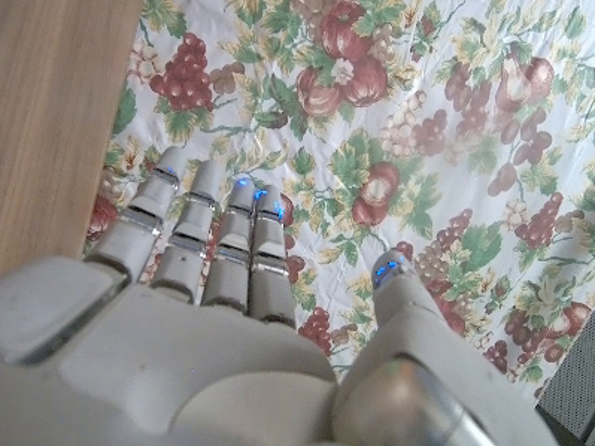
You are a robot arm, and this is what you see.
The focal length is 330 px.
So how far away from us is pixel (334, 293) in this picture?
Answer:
Approx. 555 millimeters
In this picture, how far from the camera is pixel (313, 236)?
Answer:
Approx. 523 millimeters
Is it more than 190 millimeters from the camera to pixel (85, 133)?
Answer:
Yes
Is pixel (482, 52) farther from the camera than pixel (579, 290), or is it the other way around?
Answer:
Pixel (579, 290)
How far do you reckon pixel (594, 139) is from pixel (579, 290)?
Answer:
Approx. 243 millimeters
